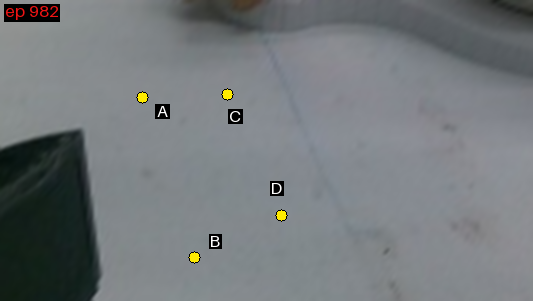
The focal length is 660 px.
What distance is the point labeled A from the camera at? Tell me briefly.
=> About 0.263 meters.
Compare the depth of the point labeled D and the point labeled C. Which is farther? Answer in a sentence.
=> That would be the point labeled C.
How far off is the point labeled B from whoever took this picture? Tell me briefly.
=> Estimated at 0.206 meters.
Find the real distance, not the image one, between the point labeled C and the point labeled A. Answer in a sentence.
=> I'd say 0.033 meters.
